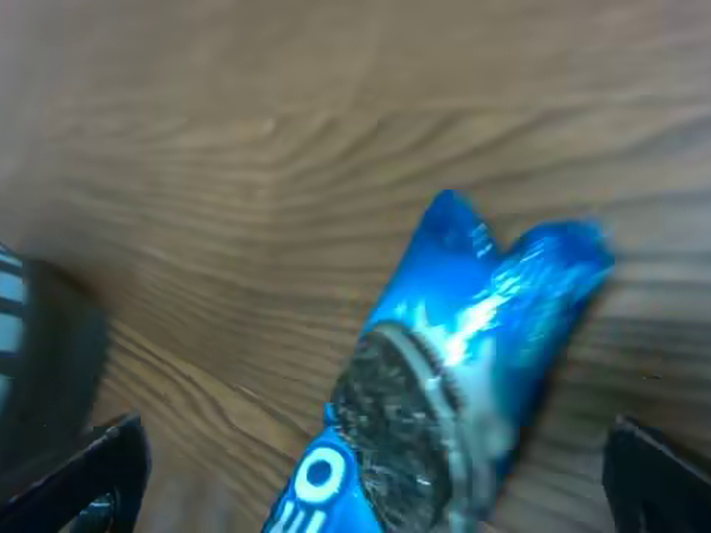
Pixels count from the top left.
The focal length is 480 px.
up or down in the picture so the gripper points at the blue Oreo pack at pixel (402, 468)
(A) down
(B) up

A

